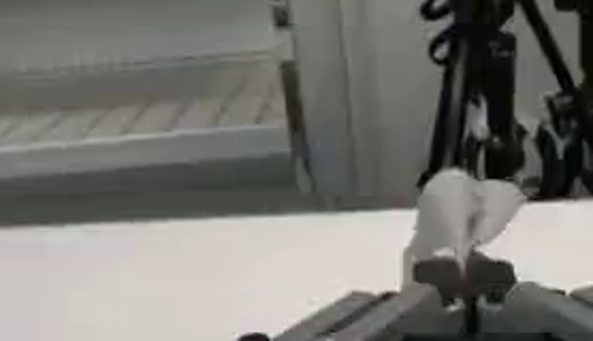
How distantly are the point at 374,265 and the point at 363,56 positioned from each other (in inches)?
39.65

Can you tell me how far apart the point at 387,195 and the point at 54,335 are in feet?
3.68

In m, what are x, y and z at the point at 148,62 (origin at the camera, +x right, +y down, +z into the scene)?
(-0.246, -0.187, 1.282)

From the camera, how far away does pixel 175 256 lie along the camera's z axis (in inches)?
19.11

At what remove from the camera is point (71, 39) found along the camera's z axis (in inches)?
51.42

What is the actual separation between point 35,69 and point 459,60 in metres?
0.80

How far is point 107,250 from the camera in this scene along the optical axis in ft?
1.68

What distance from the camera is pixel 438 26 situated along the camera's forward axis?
133.1cm

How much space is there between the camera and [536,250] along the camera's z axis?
41.1 centimetres

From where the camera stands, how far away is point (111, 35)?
1292 millimetres

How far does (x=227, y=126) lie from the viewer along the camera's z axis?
0.93 m

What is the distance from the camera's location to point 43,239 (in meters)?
0.55

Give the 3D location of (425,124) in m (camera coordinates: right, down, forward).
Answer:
(0.267, -0.094, 1.438)

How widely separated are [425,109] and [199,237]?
0.98 m

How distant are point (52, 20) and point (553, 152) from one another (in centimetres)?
87.4

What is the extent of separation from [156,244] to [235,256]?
0.216 ft

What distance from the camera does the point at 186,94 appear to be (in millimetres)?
1086

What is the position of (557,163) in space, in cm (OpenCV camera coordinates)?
(36.3, -0.9, 94.2)
